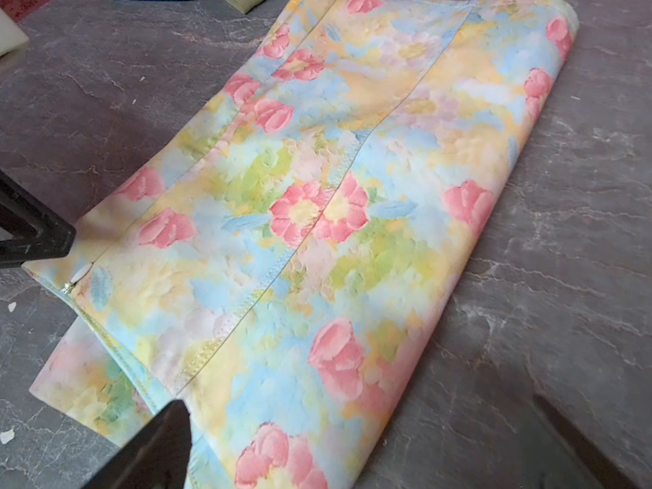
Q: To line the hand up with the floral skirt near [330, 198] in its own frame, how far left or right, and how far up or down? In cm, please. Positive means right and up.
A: -1.4, -2.3
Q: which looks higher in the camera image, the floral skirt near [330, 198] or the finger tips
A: the floral skirt near [330, 198]
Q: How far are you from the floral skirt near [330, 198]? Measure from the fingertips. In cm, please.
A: 16.6
